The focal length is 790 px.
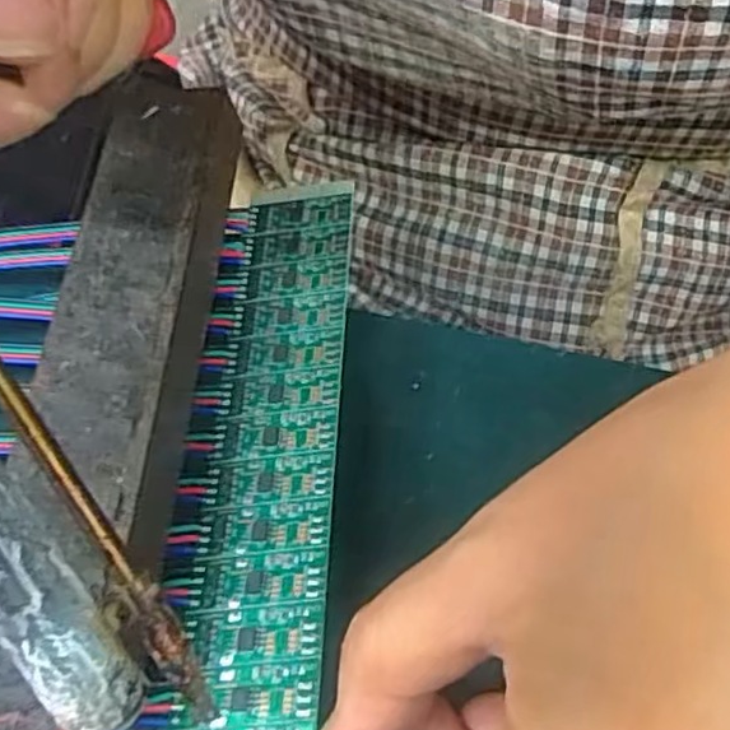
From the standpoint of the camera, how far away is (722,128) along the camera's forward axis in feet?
0.788

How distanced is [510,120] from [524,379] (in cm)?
9.2

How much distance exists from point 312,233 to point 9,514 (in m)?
0.125

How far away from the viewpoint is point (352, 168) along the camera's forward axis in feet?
0.999

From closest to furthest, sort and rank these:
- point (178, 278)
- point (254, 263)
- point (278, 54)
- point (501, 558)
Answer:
point (501, 558), point (178, 278), point (254, 263), point (278, 54)

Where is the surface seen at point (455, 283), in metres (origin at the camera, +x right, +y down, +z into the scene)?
(0.036, -0.032, 0.297)

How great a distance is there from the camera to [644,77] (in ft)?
0.571

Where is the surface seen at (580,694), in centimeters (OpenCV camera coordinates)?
(2.9, 4.3, 10.1)

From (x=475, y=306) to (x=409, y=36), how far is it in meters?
0.111

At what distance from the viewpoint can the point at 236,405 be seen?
21.8 centimetres

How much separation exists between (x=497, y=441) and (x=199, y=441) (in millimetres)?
77

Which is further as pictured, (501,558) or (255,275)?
(255,275)

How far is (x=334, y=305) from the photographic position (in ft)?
0.736

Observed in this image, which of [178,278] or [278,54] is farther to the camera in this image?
[278,54]

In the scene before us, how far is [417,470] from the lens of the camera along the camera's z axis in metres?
0.219

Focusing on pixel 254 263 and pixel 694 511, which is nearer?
pixel 694 511

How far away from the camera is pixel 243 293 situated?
236 mm

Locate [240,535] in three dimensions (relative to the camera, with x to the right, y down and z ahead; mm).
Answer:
(-27, 40, 199)

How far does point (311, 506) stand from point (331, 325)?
0.051 meters

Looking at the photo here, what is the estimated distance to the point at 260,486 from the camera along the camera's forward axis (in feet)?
0.668

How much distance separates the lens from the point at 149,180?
234 mm

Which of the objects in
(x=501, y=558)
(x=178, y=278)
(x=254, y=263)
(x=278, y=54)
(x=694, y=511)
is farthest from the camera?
(x=278, y=54)

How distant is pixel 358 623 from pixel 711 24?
14.2 cm
